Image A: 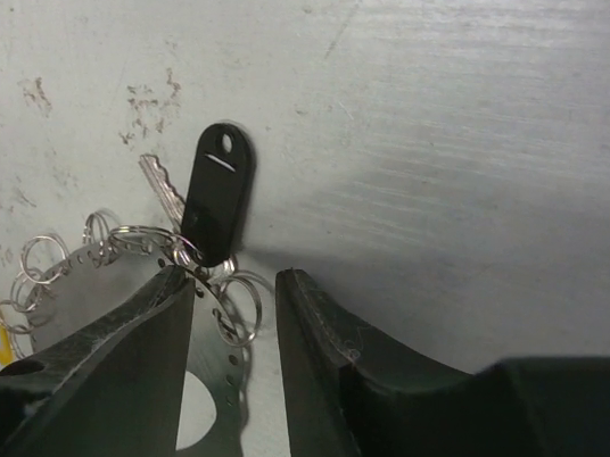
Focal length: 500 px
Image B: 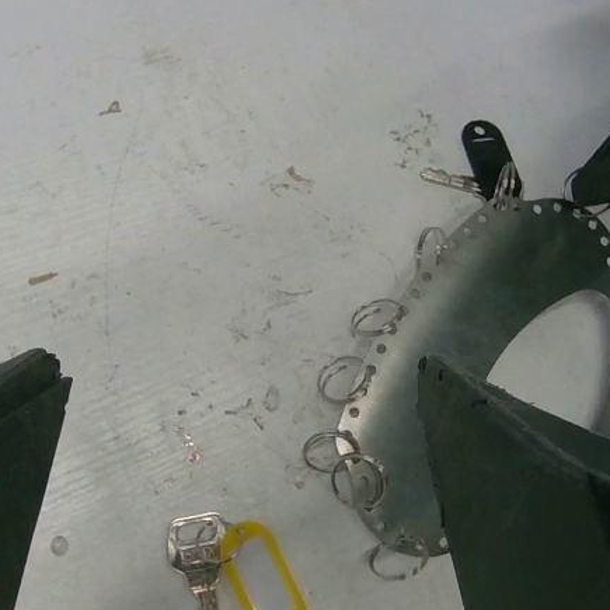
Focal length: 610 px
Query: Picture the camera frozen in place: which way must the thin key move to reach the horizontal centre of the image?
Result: Right.
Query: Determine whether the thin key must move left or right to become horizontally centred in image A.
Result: Right.
